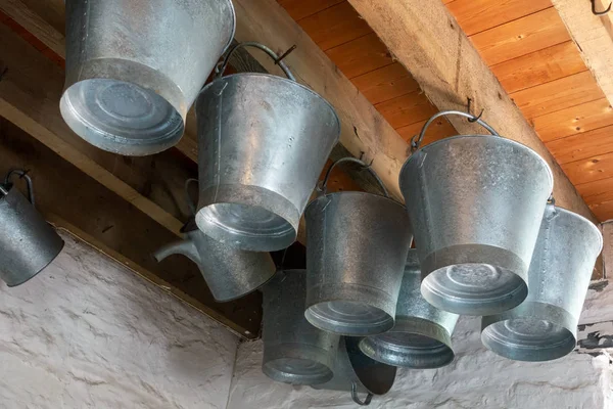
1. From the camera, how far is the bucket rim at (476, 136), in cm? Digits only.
222
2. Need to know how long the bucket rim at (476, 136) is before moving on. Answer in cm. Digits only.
26
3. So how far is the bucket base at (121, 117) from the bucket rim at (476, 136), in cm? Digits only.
65
